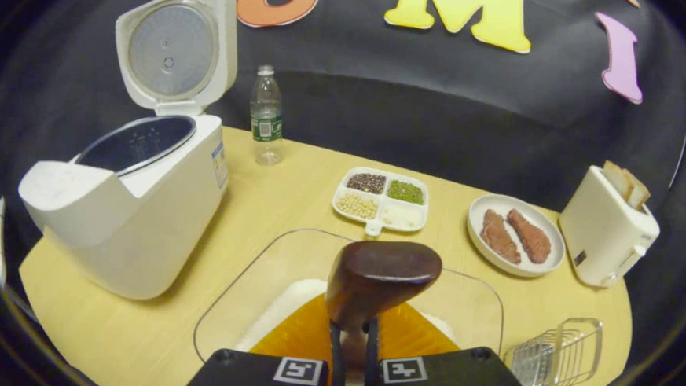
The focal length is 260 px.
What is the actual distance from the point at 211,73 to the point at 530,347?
524 mm

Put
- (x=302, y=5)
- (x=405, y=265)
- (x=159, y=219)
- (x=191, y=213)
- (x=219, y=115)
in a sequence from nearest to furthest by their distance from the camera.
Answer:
1. (x=405, y=265)
2. (x=159, y=219)
3. (x=191, y=213)
4. (x=302, y=5)
5. (x=219, y=115)

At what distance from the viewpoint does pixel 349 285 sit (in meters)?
0.073

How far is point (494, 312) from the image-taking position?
0.755ft

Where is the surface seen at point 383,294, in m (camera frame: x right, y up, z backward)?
(0.012, -0.035, -0.071)

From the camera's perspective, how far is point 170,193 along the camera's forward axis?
20.4 centimetres

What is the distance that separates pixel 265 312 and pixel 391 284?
196mm

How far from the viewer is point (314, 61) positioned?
1.756 ft

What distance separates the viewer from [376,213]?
37.0 centimetres

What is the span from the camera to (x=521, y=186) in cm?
52.1

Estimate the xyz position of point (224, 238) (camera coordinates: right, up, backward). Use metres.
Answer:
(-0.160, -0.070, -0.310)

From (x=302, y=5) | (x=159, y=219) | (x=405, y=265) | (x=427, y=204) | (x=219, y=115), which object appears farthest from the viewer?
(x=219, y=115)

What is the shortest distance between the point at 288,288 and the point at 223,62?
0.322 meters

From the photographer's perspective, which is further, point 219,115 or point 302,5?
point 219,115

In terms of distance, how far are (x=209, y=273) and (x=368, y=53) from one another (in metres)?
0.568

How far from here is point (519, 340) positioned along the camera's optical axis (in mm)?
189

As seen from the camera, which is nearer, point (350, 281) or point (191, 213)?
point (350, 281)

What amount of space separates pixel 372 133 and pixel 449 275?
0.418 meters

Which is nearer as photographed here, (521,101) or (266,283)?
(266,283)

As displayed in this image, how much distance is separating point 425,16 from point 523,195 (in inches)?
21.57

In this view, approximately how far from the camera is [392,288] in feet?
0.223

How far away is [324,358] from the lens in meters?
0.075

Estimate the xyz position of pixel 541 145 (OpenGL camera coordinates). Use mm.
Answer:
(472, 129, -453)
